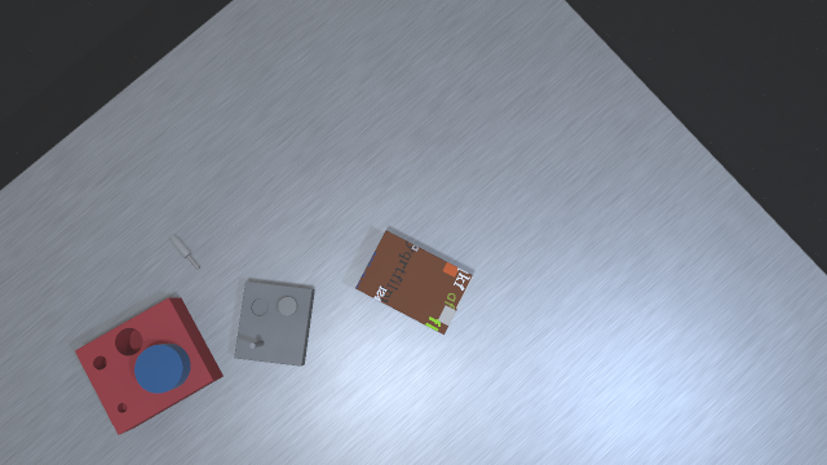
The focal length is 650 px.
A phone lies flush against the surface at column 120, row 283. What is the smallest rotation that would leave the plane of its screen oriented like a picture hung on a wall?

90°

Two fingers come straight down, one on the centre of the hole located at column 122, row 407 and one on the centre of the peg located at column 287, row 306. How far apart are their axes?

184 mm

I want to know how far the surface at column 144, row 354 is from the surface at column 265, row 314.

118 mm

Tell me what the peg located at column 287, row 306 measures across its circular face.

19 mm

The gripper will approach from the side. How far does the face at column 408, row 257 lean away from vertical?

90°

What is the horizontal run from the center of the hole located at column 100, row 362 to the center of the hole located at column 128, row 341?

34 mm

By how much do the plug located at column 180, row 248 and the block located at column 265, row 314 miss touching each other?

54 mm

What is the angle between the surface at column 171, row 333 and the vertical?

90°

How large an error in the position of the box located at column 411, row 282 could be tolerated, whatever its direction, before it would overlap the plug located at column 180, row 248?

166 mm

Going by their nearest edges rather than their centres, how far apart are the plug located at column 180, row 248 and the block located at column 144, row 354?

34 mm

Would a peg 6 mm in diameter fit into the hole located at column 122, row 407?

Yes

